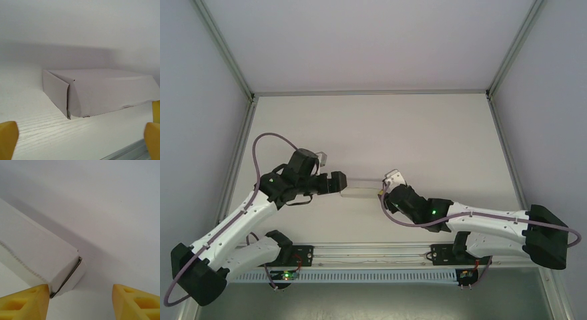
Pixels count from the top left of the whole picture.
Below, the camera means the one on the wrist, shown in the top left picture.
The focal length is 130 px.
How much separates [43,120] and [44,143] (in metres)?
0.040

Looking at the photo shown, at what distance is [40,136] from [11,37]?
167 millimetres

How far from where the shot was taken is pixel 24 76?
8.35 inches

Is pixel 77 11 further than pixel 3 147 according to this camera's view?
Yes

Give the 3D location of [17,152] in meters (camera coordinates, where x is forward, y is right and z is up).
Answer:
(0.204, -0.098, -0.114)

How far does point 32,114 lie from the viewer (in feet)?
0.710

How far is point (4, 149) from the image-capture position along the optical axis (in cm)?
7.8

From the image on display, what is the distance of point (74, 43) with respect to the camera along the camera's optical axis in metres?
0.258

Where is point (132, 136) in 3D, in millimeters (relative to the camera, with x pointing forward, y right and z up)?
(346, 141, -150)

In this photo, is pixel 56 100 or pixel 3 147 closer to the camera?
pixel 3 147

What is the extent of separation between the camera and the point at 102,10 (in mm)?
293

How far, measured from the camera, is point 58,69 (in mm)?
241

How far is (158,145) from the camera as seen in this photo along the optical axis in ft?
0.255

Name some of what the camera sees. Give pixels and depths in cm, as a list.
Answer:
- box (99, 91): 13.6 cm

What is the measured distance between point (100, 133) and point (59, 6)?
272mm

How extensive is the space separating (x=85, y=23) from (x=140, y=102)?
193 millimetres

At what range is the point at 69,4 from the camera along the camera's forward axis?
0.251m
